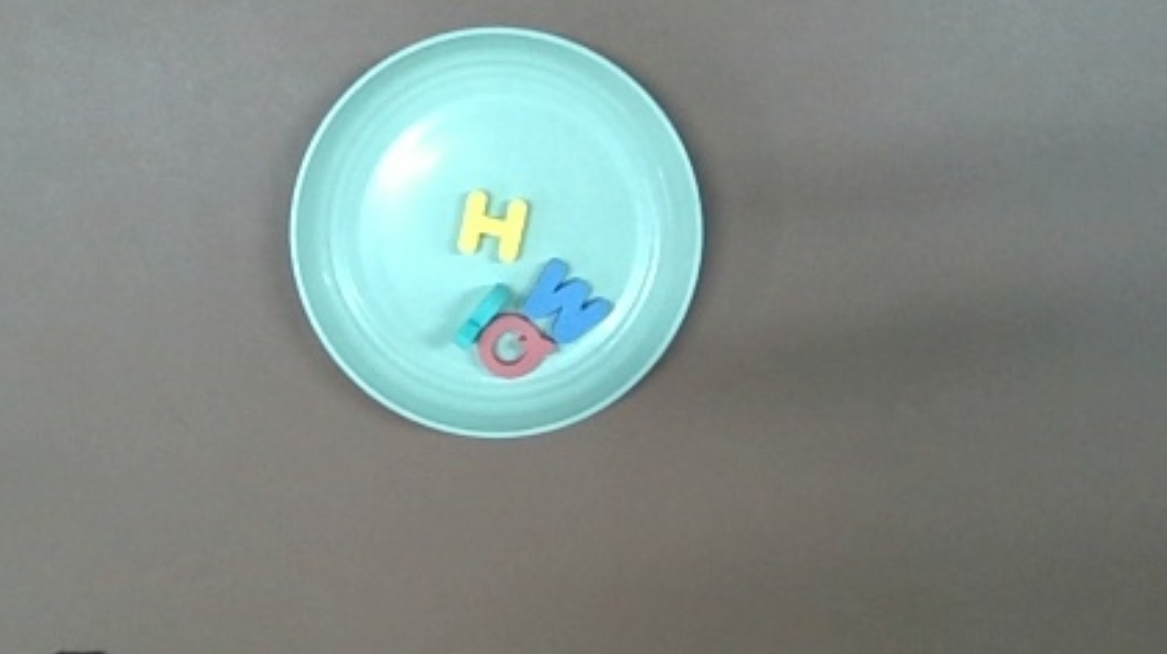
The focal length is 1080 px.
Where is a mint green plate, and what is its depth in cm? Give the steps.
Pixel: (508, 112)
Edge pixels: (352, 88), (642, 378)
Size in the image = sqrt((642 - 352)^2 + (378 - 88)^2) = 410 px
Real size: about 19.9 cm
Depth = focal length * real size / size in the image = 1080 * 19.9 / 410 = 52.4 cm
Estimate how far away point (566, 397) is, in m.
0.54
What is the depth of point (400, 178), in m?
0.54
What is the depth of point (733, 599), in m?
0.58
